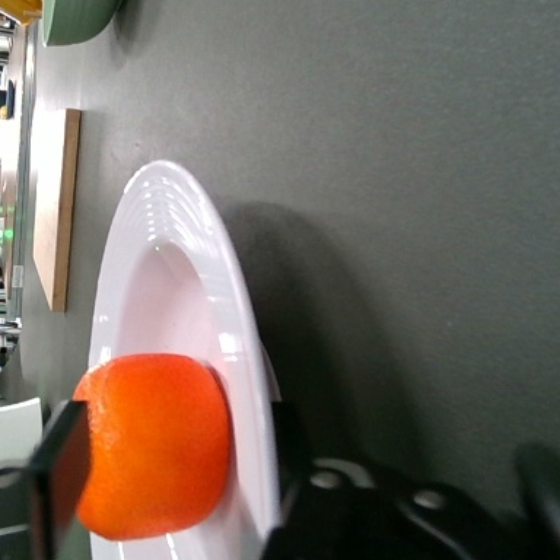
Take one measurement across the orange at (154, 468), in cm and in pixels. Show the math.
Real size ~ 5.9 cm
Edge pixels: (151, 353), (156, 534)
Size in pixels = sqrt((156 - 151)**2 + (534 - 353)**2) = 181 px
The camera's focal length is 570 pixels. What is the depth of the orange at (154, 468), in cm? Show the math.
Depth = focal length * real size / size in pixels = 570 * 5.9 / 181 = 18.6 cm
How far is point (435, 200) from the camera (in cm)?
13.2
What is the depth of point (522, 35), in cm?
11.2
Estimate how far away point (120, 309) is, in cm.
28.3
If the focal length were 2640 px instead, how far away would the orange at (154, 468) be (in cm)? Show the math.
Depth = focal length * real size / size in pixels = 2640 * 5.9 / 181 = 86.1 cm
